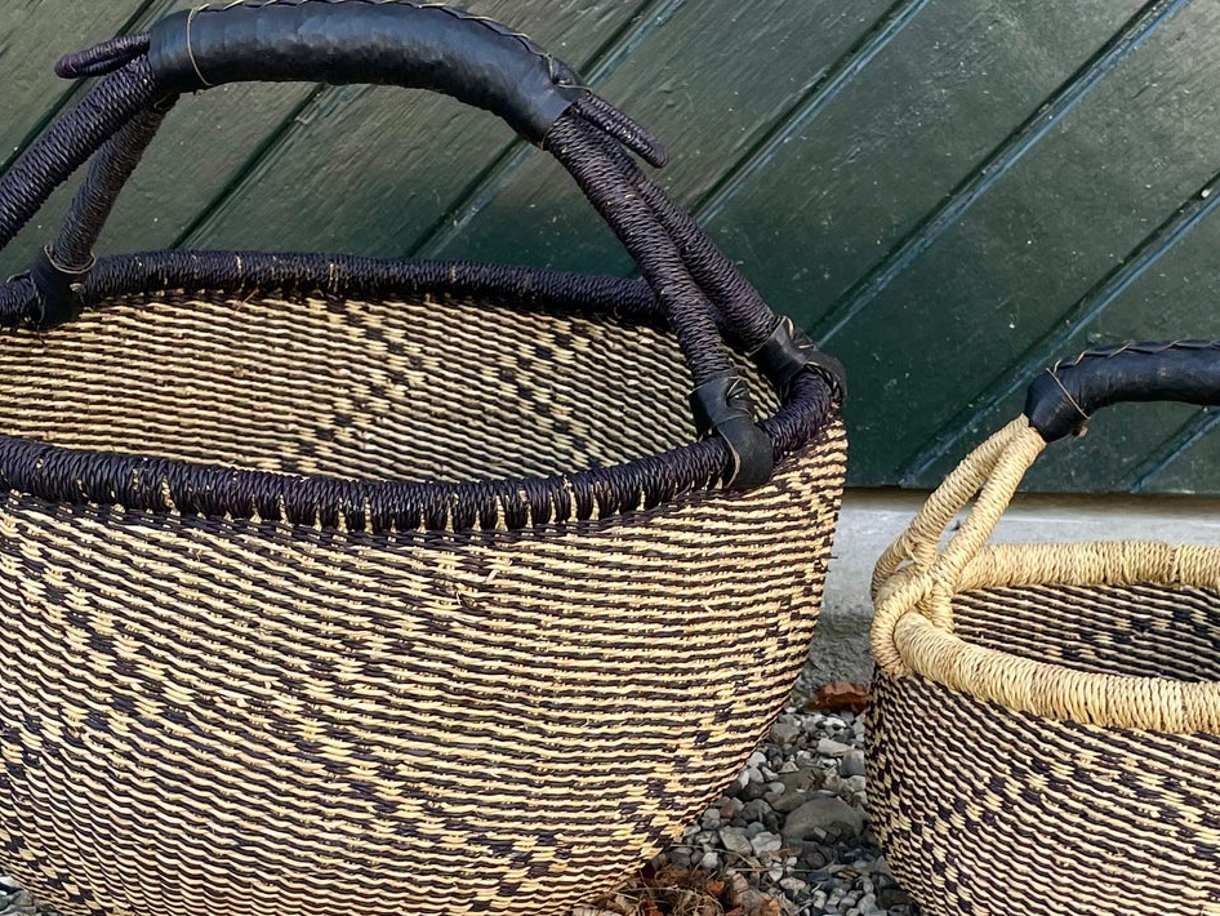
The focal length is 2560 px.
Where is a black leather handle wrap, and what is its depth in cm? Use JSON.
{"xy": [368, 54], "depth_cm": 106.4}
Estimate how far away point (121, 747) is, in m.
1.025
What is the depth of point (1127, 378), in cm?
116.4
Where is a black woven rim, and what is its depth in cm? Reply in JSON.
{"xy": [281, 490], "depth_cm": 100.0}
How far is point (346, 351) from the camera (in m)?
1.375
